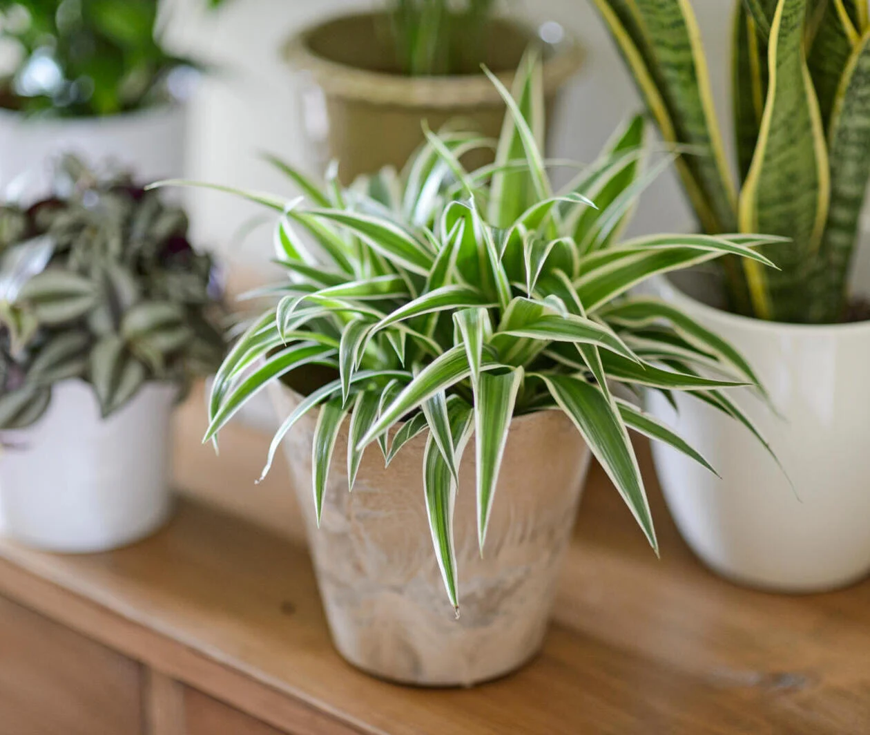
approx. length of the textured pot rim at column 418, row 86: 6.6 inches
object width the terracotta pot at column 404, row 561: 4.8 inches
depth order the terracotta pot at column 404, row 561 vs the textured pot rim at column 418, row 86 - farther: the textured pot rim
